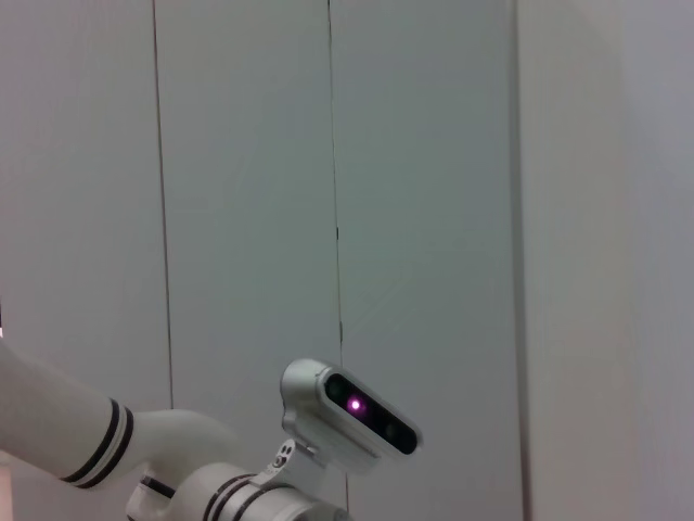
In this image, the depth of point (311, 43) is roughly 132 cm.
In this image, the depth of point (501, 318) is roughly 130 cm.
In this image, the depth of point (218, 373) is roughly 137 cm.
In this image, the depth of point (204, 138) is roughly 135 cm.
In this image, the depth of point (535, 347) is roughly 121 cm.
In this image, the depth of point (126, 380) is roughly 138 cm.
